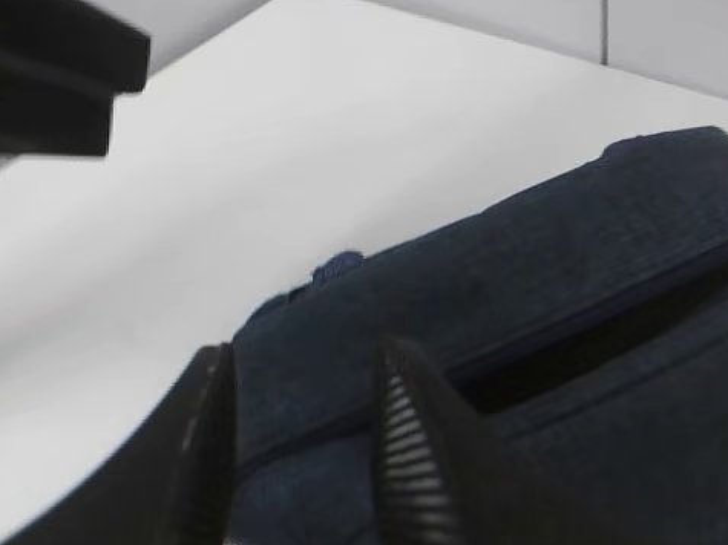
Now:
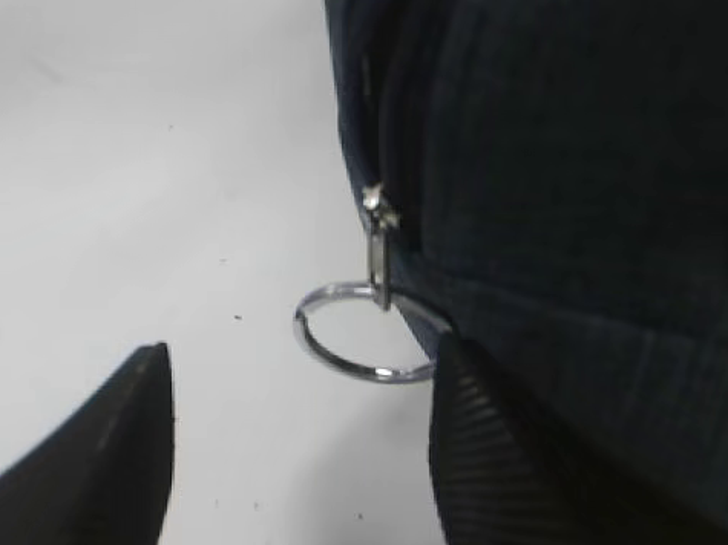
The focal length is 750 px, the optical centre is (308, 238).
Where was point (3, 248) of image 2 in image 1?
[67, 423]
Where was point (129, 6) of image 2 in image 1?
[162, 242]
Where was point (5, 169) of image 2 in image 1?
[73, 364]
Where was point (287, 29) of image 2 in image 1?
[255, 279]
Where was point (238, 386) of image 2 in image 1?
hidden
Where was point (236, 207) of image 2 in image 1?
hidden
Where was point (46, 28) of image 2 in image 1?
[109, 252]
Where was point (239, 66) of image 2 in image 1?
[221, 305]
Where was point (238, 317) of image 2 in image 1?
hidden
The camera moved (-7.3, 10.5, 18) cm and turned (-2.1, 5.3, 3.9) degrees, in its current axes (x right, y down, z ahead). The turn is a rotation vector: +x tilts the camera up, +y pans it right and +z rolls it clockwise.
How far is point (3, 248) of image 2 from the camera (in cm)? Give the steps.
In image 1: (67, 423)
Lens distortion: small
Corrected for the turn = (67, 423) rotated by (2.1, -5.3, -3.9) degrees = (3, 419)
Shift in y = 419 - 248 = 171 px
Pixels from centre = 419 - 238 = 181 px
Depth = (focal length · move down - pixels from centre · move ahead) / shift = (750 · 10.5 - 181 · 18) / 171 = (7875 - 3258) / 171 = 4617 / 171 = 27.0 cm
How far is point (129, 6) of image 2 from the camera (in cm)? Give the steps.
In image 1: (162, 242)
Lens distortion: small
Corrected for the turn = (162, 242) rotated by (2.1, -5.3, -3.9) degrees = (88, 227)
Shift in y = 227 - 6 = 221 px
Pixels from centre = 227 - 238 = -11 px
Depth = (focal length · move down - pixels from centre · move ahead) / shift = (750 · 10.5 - (-11) · 18) / 221 = (7875 - (-198)) / 221 = 8073 / 221 = 36.5 cm
